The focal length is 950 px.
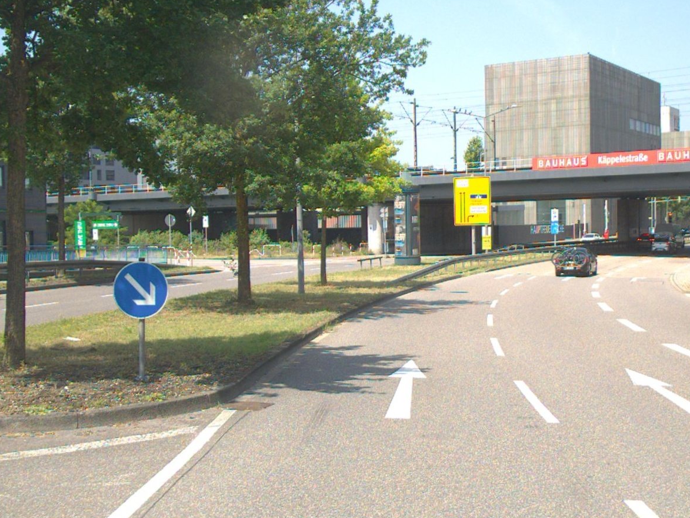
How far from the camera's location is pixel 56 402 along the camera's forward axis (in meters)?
8.97

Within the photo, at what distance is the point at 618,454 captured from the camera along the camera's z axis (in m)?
7.69

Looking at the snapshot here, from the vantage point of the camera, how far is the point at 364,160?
3283cm

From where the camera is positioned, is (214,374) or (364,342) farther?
(364,342)

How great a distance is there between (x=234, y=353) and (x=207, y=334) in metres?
3.58

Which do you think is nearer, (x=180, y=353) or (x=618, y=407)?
(x=618, y=407)

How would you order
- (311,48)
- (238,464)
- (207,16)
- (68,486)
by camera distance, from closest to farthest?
(68,486) < (238,464) < (207,16) < (311,48)

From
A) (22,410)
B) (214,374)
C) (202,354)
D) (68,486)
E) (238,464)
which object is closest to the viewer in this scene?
(68,486)

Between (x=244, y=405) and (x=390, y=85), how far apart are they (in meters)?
17.8

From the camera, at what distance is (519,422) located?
29.8 ft

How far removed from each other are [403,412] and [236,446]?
7.29 feet

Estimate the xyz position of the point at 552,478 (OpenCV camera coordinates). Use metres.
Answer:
(1.50, 1.51, 6.79)

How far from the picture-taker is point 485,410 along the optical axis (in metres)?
9.69

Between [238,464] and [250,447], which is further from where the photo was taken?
[250,447]

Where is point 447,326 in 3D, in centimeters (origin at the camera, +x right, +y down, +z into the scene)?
(222, 138, 2033)

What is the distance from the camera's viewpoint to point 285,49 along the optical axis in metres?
24.7

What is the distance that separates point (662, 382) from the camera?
39.6 feet

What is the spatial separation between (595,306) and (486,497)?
21992 millimetres

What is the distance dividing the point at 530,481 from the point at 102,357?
8412 mm

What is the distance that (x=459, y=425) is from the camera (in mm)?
8836

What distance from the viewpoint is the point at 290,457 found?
754cm

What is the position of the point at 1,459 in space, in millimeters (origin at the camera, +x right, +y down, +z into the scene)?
(-2681, 1492, 7608)

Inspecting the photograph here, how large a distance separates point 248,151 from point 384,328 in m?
5.22
